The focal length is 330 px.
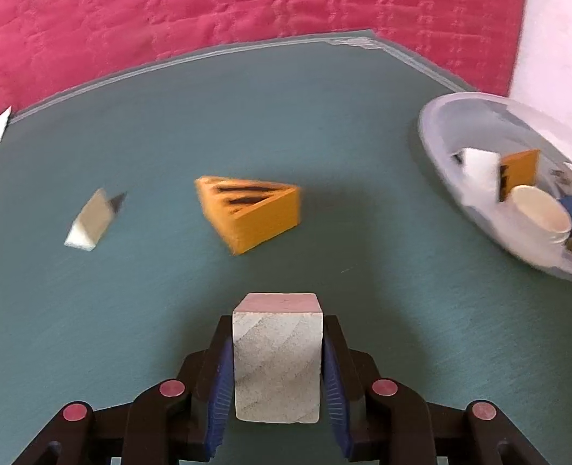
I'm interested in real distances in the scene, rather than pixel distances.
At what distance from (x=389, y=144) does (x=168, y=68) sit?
325 mm

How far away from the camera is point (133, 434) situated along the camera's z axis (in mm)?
57

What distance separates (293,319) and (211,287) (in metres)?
0.083

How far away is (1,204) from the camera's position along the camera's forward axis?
231mm

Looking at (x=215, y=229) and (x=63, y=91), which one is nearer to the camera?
(x=215, y=229)

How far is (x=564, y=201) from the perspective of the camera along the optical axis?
0.643 feet

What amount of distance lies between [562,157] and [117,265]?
1.367ft

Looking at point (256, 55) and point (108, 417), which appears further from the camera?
point (256, 55)

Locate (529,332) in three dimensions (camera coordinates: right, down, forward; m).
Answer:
(0.141, 0.057, 0.149)

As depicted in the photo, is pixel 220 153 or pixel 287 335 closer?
pixel 287 335

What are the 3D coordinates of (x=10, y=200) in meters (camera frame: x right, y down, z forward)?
(-0.261, -0.032, 0.234)

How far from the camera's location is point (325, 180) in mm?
234

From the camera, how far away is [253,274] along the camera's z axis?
18.1 centimetres

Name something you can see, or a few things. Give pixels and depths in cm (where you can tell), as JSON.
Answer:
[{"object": "pale wooden cube", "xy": [276, 361], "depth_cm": 10.5}, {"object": "clear plastic bowl", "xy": [441, 160]}, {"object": "small pale wedge", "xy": [90, 223], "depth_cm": 18.6}, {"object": "green mat", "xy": [9, 344], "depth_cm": 14.4}]

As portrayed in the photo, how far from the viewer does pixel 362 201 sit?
220 millimetres

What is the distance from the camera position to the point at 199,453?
6.3 cm

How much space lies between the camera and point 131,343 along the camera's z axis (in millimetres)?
152

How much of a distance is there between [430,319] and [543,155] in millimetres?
259
